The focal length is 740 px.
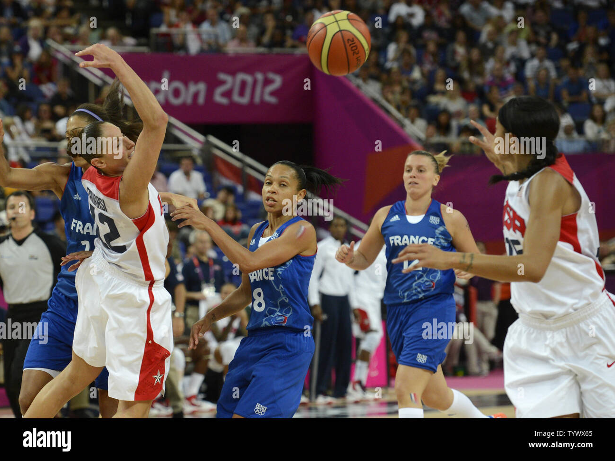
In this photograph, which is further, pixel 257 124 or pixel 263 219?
pixel 257 124

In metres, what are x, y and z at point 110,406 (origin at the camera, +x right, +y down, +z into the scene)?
(-1.17, 1.05, 4.38)

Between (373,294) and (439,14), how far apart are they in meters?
8.75

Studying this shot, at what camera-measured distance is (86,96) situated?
12.5m

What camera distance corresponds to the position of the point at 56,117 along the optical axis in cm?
1198

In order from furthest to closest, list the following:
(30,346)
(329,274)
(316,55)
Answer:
1. (329,274)
2. (316,55)
3. (30,346)

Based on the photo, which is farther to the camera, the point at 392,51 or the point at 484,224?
the point at 392,51

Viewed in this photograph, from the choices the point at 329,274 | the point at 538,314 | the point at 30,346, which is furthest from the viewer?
the point at 329,274

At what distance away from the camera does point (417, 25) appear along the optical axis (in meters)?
15.7

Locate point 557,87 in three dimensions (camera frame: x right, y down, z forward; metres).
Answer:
(5.04, -2.89, 14.88)

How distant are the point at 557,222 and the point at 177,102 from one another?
11265 mm

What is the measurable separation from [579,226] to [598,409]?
80cm

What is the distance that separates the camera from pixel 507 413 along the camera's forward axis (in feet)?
25.2

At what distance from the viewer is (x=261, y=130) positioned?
52.2ft

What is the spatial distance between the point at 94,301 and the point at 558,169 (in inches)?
92.9

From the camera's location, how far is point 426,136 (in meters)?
12.9

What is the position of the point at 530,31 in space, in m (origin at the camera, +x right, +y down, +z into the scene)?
(4.91, -4.37, 16.22)

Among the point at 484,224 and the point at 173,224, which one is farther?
the point at 484,224

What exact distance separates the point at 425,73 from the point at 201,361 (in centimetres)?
872

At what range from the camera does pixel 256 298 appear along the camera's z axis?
427 cm

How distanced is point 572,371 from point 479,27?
1408 cm

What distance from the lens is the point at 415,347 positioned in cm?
511

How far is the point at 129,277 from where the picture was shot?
3.83 meters
